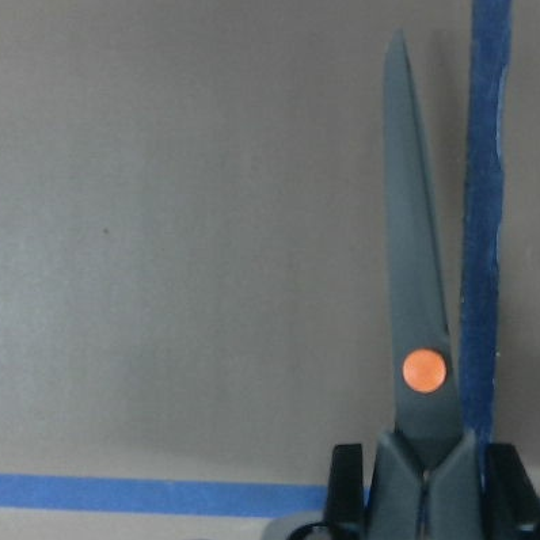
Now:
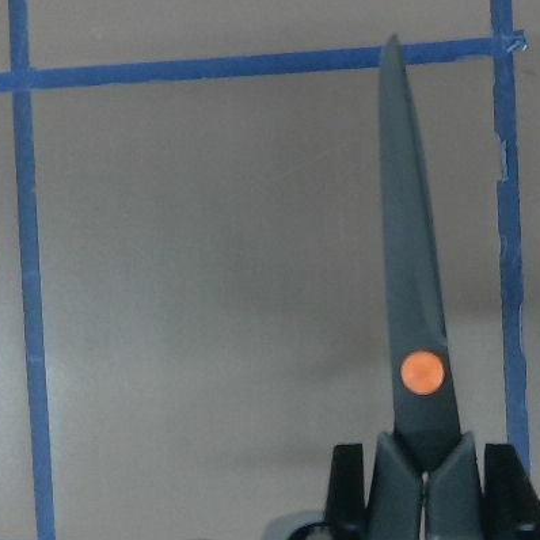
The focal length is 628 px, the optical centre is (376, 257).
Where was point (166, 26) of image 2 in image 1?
out of view
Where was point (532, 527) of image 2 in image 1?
on the gripper
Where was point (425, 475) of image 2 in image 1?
moved
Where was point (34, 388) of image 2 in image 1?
out of view
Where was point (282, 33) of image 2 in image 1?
out of view
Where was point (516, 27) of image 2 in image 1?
out of view
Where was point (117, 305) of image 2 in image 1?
out of view
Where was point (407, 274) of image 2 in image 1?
moved
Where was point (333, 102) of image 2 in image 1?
out of view
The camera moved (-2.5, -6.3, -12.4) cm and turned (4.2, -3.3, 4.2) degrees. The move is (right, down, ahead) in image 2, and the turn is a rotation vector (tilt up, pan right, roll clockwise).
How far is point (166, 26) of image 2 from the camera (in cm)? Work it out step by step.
Match in image 1: out of view, so can't triangulate
Estimated depth ≈ 30.7 cm
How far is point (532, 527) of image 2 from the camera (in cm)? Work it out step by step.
Match in image 1: it moves with the camera, so can't triangulate
Estimated depth ≈ 11.8 cm
